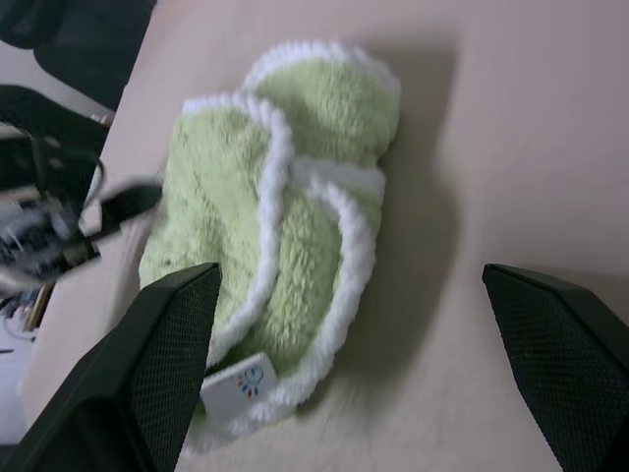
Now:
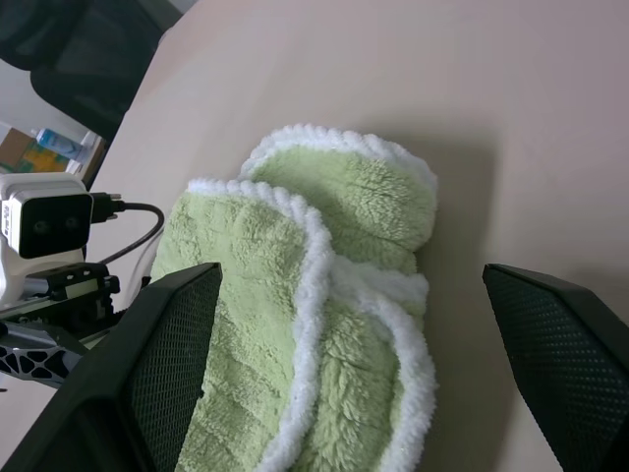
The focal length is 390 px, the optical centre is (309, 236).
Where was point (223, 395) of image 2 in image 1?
hidden
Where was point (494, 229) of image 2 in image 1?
[450, 125]
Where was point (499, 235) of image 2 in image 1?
[454, 129]
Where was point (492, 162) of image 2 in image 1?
[450, 62]
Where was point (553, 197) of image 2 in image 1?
[504, 84]
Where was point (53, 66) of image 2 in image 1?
[52, 42]
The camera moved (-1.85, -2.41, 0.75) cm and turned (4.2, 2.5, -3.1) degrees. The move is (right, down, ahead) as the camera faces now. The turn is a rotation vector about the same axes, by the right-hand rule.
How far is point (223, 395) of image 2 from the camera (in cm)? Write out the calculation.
Match in image 1: hidden, so can't triangulate
Estimated depth: about 13.7 cm
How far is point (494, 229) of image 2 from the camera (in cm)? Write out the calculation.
Match in image 1: (450, 125)
Lens distortion: small
Without the rotation = (450, 125) rotated by (-4.2, -2.5, 3.1) degrees = (434, 164)
Parallax in y = 164 - 229 = -65 px
Pixels from centre = 164 - 236 = -72 px
Depth = (focal length * move down - pixels from centre * move ahead) / parallax = (390 * (-2.41) - (-72) * 0.75) / (-65) = (-939.9 - (-54)) / (-65) = -885.9 / (-65) = 13.6 cm
